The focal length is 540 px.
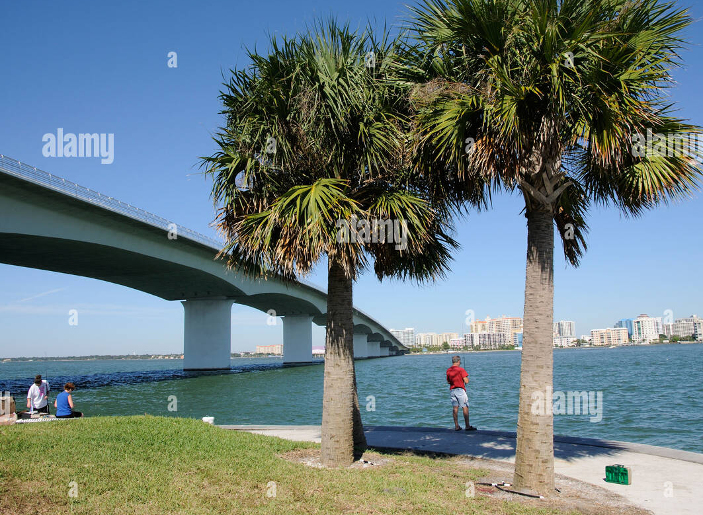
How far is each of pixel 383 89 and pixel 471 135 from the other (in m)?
2.15

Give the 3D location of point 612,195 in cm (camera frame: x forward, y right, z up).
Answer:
(871, 430, 103)

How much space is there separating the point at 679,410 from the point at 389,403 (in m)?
12.9

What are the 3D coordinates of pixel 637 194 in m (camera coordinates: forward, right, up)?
(8.09, 4.40, 0.97)

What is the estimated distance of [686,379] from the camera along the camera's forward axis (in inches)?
1546

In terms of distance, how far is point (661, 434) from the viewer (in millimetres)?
16265

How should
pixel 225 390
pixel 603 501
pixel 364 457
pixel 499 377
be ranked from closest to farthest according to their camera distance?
pixel 603 501 < pixel 364 457 < pixel 225 390 < pixel 499 377

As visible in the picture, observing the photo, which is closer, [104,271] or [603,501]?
[603,501]

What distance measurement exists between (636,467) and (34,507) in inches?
354

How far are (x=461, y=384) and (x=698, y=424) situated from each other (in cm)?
1108

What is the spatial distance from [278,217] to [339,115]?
1931mm

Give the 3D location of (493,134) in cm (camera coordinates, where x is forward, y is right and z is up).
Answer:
(718, 192, 166)

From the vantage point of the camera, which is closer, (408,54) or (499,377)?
(408,54)

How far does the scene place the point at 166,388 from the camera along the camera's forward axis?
42.1 metres

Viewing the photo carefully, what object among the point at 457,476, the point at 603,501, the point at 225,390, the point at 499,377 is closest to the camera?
the point at 603,501

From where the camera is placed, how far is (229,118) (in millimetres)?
10182

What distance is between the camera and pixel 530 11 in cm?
703

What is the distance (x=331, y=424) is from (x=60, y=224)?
2574 cm

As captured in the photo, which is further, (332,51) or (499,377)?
(499,377)

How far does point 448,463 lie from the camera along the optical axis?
31.6 feet

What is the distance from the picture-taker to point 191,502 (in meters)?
6.25

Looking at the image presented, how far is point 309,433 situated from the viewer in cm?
1361

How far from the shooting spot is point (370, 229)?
8.65m
